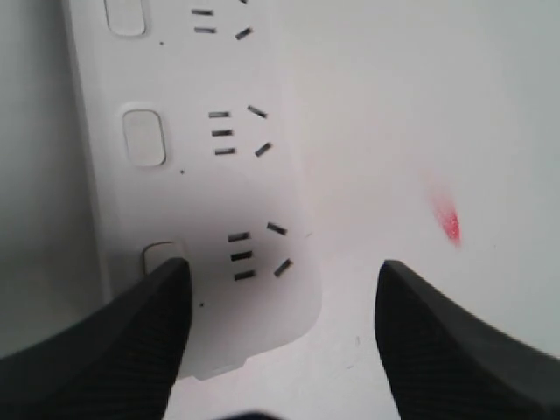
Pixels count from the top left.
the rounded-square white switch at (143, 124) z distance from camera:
0.132 m
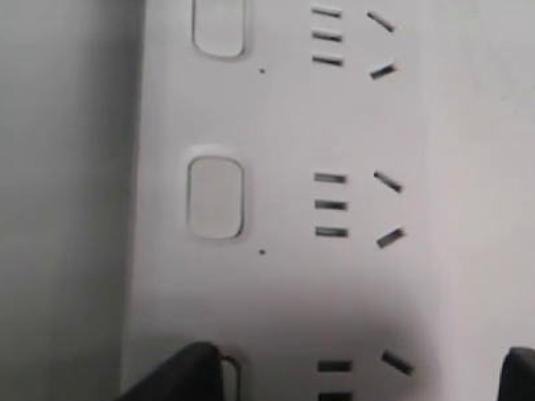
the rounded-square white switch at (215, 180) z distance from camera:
0.127 m
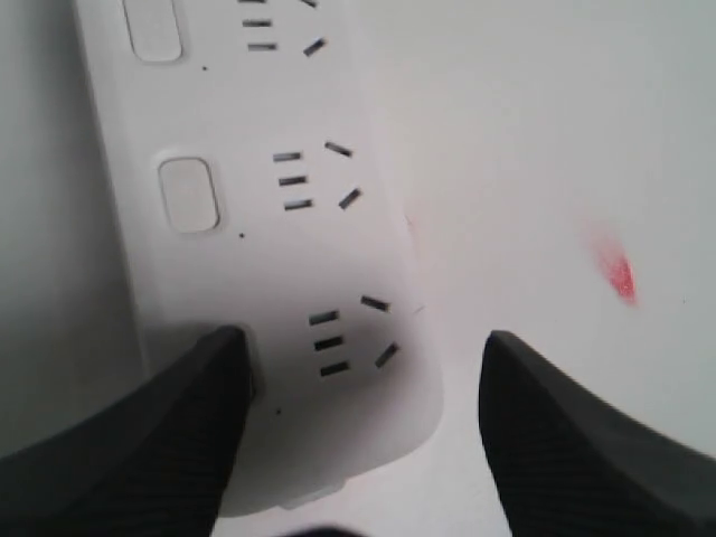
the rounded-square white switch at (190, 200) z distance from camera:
0.116 m
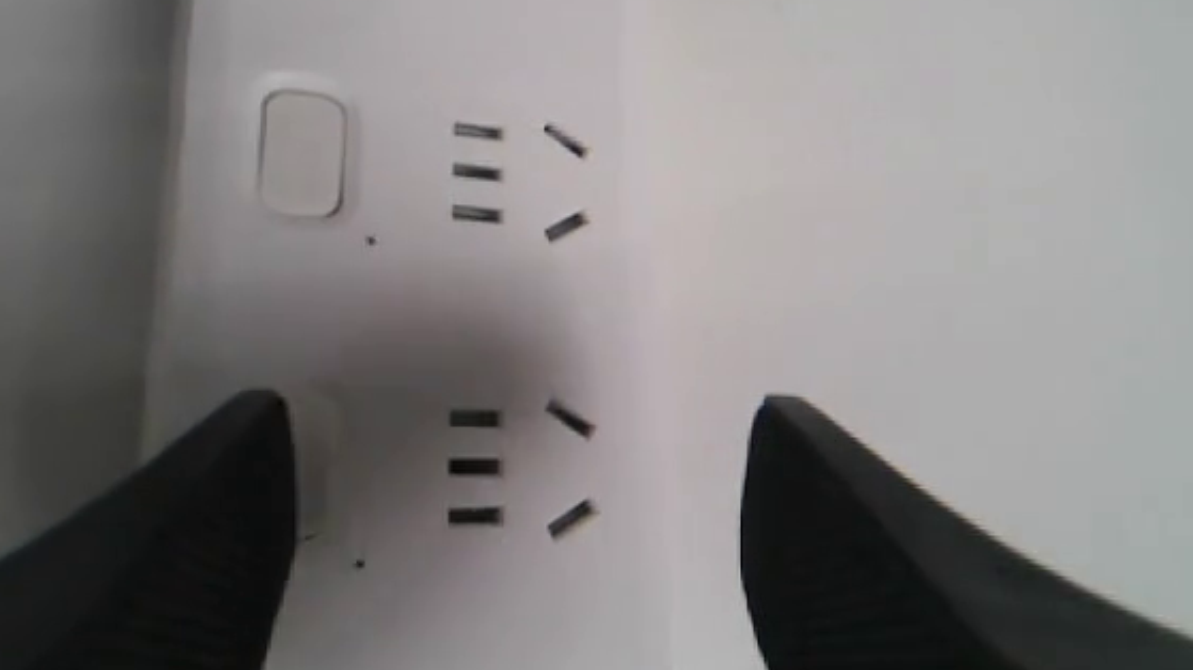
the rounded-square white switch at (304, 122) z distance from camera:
0.140 m
